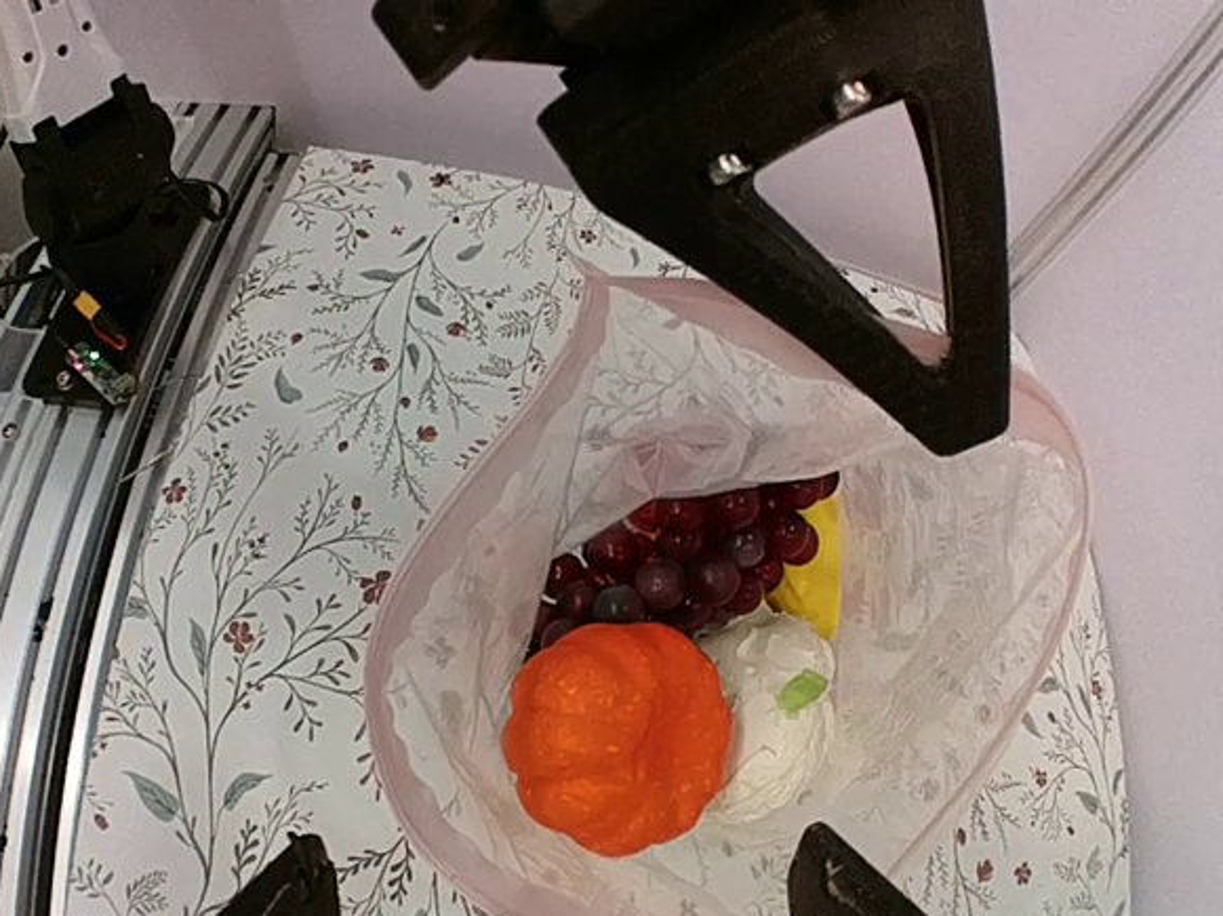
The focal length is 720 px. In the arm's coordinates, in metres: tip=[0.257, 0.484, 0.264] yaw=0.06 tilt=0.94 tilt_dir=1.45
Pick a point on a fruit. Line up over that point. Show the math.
Fruit: at (659, 580)
Going straight down, the gripper lands at: (433, 851)
Gap right in the image ~ 0.073 m
Gap up in the image ~ 0.100 m
Image right, in the arm's axes = (cos(yaw), sin(yaw)) = (cos(0.06), sin(0.06)) = (0.998, 0.060)
Image up, in the arm's axes = (-sin(yaw), cos(yaw)) = (-0.060, 0.998)
Move = gap right * image right + gap up * image up = 0.073 * (0.998, 0.060) + 0.100 * (-0.060, 0.998) = (0.067, 0.104) m
Target = tip + move = (0.257, 0.484) + (0.067, 0.104) = (0.324, 0.588) m
Length of the move = sqrt(0.067**2 + 0.104**2) = 0.124 m
Lined up already (within 0.02 m)? 0.124 >= 0.02, so no
